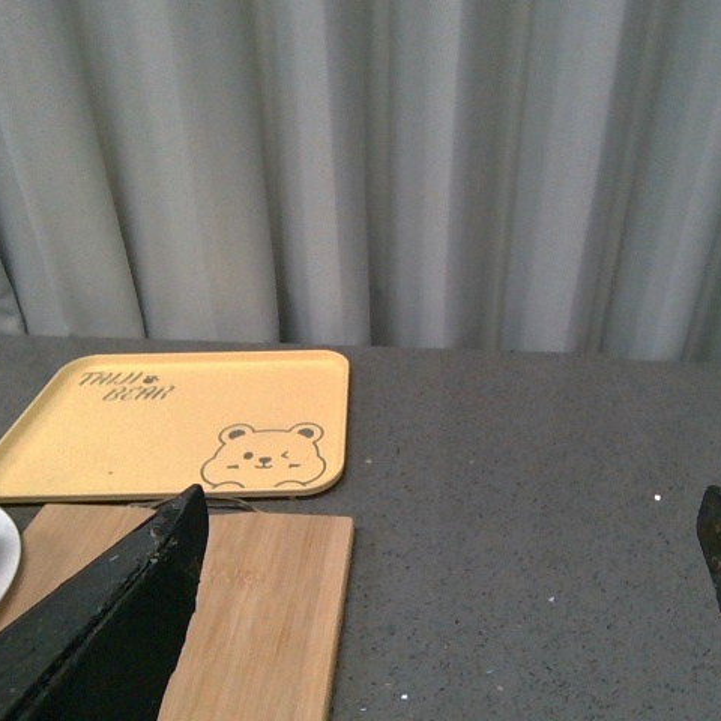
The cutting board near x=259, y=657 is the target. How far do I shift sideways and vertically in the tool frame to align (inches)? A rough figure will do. 3 to the left, 10 down
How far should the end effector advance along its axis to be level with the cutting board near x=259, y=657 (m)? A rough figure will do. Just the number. 0.14
